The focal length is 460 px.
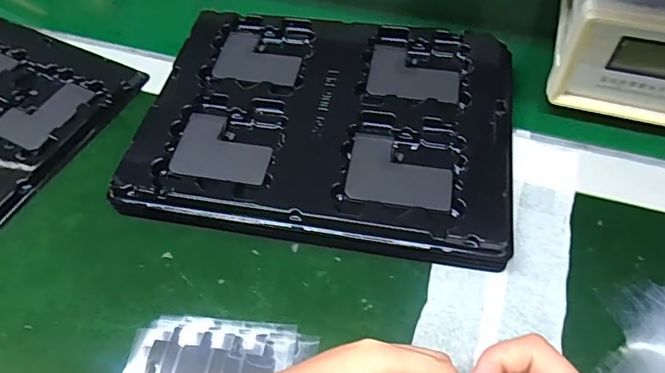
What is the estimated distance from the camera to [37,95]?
0.448 meters

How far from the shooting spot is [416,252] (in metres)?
0.328

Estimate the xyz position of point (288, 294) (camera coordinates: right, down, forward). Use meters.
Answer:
(-0.031, 0.075, 0.325)

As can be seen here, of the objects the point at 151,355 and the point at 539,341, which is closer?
the point at 539,341

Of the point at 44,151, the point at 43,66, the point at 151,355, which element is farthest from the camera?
the point at 43,66

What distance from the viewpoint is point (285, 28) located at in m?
0.434

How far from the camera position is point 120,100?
0.430 m

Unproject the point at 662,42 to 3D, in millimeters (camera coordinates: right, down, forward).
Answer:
(234, -102, 327)

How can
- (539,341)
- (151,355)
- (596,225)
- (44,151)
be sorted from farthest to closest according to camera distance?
(44,151) → (596,225) → (151,355) → (539,341)

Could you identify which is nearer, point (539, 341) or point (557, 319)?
point (539, 341)

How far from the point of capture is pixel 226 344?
1.005 feet

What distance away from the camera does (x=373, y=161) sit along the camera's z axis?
0.351 meters

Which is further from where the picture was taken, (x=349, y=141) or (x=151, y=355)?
(x=349, y=141)

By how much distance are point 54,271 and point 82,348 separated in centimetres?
6.5

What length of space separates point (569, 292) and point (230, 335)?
0.231m

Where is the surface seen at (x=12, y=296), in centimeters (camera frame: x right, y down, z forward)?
(-22.9, 7.9, 33.4)

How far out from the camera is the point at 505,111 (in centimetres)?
37.0

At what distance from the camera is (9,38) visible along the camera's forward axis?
1.556 ft

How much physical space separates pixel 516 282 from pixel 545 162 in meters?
0.109

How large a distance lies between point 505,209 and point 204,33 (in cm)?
30.5

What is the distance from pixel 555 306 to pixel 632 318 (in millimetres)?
47

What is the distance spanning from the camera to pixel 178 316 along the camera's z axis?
12.57 inches

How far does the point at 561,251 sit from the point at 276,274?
204 millimetres
